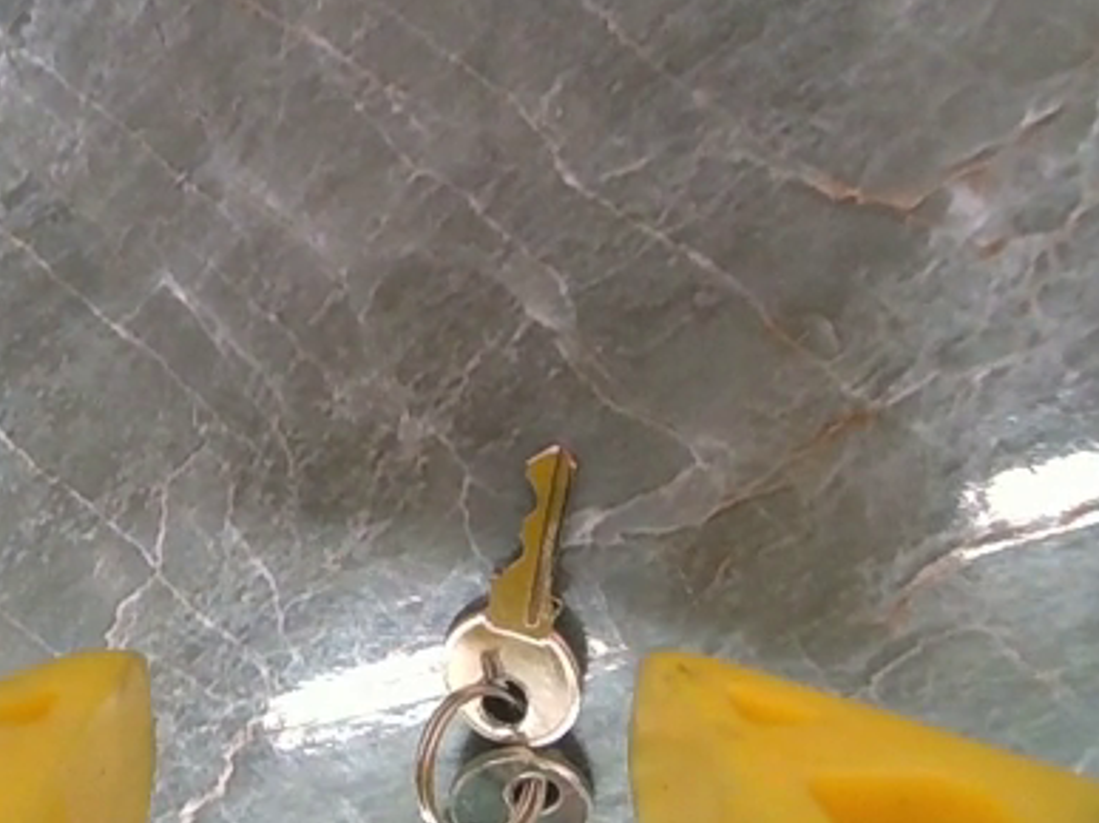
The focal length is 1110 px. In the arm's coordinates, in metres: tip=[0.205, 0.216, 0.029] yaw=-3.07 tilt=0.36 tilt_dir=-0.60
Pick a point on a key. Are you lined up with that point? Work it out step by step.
Key: pixel (529, 546)
Spot straight below the gripper: (441, 604)
Error right in the image ≈ 0.009 m
Error up in the image ≈ 0.007 m
Image right, in the arm's axes = (cos(yaw), sin(yaw)) = (cos(-3.07), sin(-3.07)) = (-0.997, -0.072)
Image up, in the arm's axes = (-sin(yaw), cos(yaw)) = (0.072, -0.997)
Move = error right × image right + error up × image up = 0.009 × (-0.997, -0.072) + 0.007 × (0.072, -0.997) = (-0.008, -0.008) m
New position = tip + move = (0.205, 0.216) + (-0.008, -0.008) = (0.197, 0.208) m
Distance to move = √((-0.008)² + (-0.008)²) = 0.011 m
Lined up (within 0.02 m)? 0.011 < 0.02, so yes
